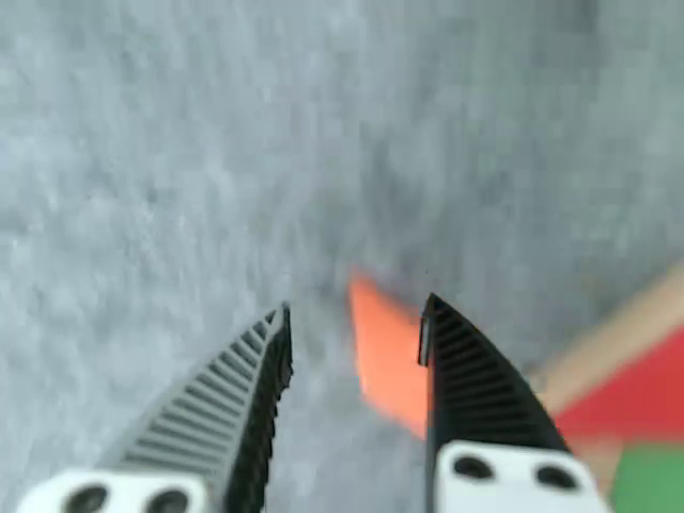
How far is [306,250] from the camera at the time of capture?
0.141m

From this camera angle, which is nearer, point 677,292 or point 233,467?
point 233,467

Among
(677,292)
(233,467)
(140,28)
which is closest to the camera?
(233,467)

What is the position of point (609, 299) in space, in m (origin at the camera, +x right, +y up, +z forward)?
(0.084, -0.013, 0.151)

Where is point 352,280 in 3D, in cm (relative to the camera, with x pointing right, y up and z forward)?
(0.3, -0.6, 14.4)

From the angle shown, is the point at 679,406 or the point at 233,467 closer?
the point at 233,467

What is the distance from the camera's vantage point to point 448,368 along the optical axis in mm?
100

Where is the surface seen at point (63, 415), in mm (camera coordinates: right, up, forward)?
(-87, -49, 152)

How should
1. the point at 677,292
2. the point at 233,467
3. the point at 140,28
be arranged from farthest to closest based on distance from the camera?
1. the point at 677,292
2. the point at 140,28
3. the point at 233,467

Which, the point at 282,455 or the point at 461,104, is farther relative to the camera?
the point at 282,455

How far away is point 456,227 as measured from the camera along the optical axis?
14.1 centimetres

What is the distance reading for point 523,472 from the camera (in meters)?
0.073

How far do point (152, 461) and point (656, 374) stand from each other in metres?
0.146

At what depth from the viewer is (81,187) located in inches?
5.18

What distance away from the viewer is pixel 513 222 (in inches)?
5.58

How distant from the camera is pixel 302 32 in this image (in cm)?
12.2

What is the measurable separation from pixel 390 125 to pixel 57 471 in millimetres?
152

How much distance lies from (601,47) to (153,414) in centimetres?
13.8

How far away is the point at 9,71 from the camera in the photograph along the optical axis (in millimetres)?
121

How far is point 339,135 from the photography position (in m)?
0.131

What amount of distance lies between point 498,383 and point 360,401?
7.0 cm

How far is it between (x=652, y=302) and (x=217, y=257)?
13.1cm
